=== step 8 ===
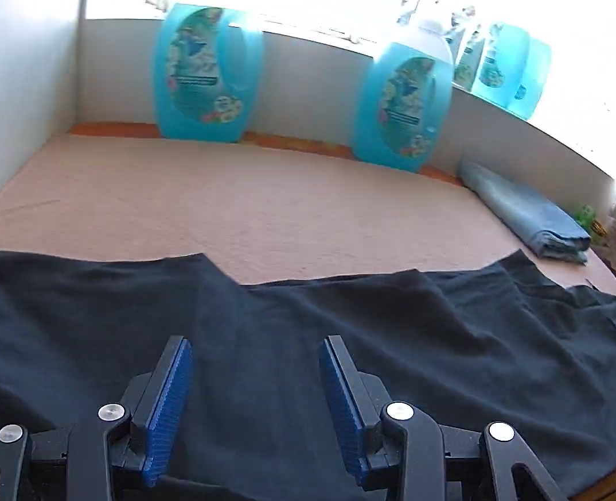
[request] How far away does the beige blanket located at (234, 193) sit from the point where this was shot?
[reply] About 39.9 centimeters.
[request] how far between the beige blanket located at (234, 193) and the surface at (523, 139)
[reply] Looks like 70.9 centimeters.
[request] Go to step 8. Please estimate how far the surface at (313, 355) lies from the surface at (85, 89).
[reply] It's about 58.2 centimeters.
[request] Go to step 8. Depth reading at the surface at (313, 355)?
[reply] 23.7 centimeters, roughly.
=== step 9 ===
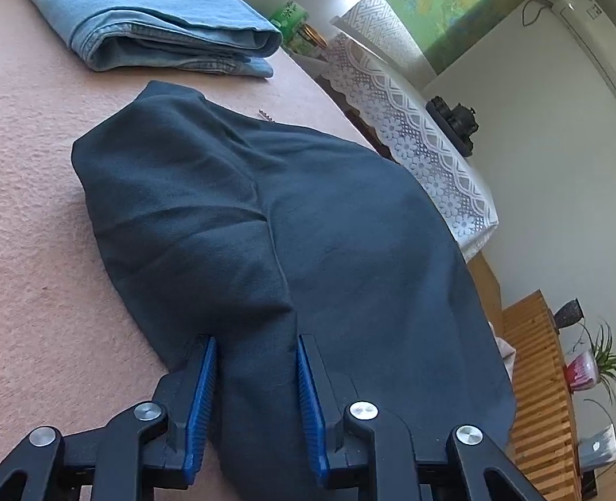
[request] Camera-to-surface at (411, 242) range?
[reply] Roughly 21.5 centimeters from the viewpoint.
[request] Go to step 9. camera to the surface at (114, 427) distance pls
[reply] The camera is 6.3 centimeters from the surface at (114, 427).
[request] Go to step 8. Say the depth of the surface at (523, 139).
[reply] It's about 70.3 centimeters away.
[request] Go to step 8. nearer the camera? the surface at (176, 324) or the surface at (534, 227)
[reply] The surface at (176, 324) is in front.
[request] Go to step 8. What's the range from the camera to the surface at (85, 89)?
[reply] The camera is 48.3 centimeters from the surface at (85, 89).
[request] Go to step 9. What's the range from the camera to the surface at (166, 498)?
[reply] Maybe 8.8 centimeters.
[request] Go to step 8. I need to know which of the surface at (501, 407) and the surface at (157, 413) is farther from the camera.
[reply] The surface at (501, 407) sits farther back.
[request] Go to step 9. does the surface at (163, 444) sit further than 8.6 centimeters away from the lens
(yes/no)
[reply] no
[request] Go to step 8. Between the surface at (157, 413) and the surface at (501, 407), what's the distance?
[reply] Estimated: 25.7 centimeters.
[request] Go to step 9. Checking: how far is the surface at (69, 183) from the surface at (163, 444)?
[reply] It's about 11.7 centimeters.
